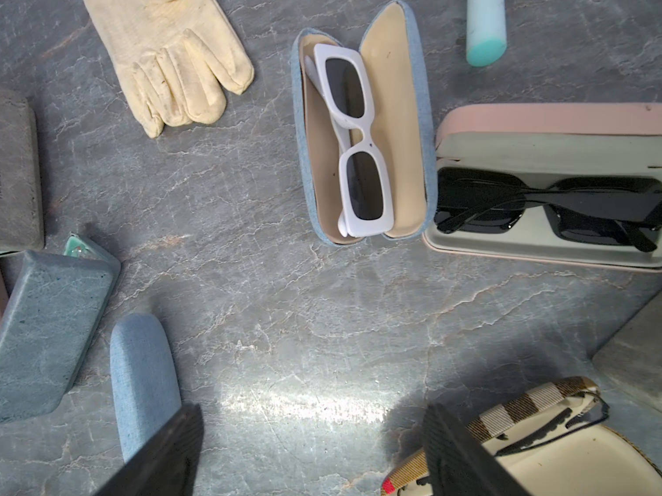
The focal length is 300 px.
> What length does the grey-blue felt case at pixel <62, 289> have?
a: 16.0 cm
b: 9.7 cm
a: 16.0 cm
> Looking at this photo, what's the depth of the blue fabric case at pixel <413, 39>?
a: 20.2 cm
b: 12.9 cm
a: 20.2 cm
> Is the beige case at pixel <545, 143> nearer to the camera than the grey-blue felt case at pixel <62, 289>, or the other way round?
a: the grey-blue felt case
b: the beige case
b: the beige case
